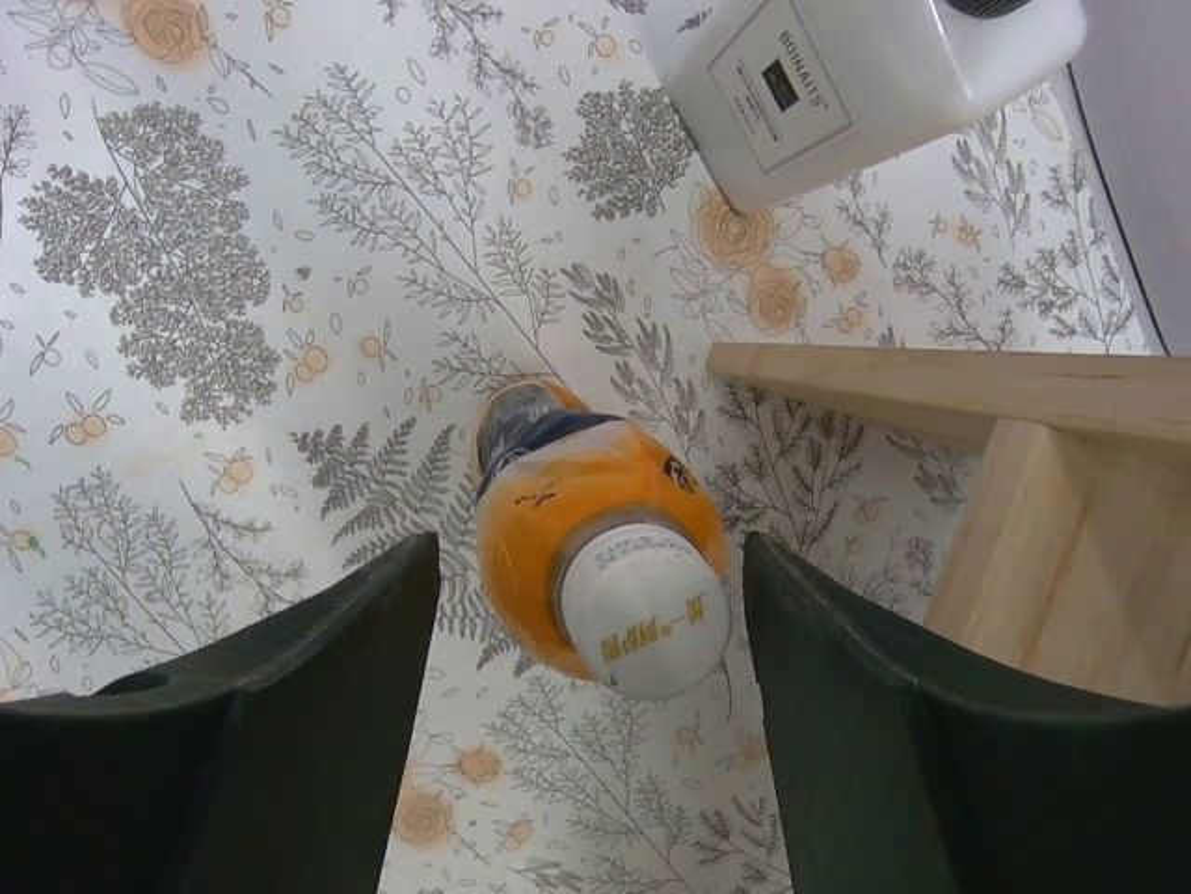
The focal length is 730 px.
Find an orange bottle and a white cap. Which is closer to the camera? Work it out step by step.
Orange bottle: pixel (598, 529), depth ≈ 15.1 cm
White cap: pixel (642, 604), depth ≈ 13.1 cm
Depths: 13.1 < 15.1
Closer to the camera: white cap
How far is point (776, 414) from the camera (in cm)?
36.3
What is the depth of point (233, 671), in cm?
7.9
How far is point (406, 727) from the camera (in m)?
0.12
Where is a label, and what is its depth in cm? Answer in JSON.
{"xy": [771, 75], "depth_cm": 24.6}
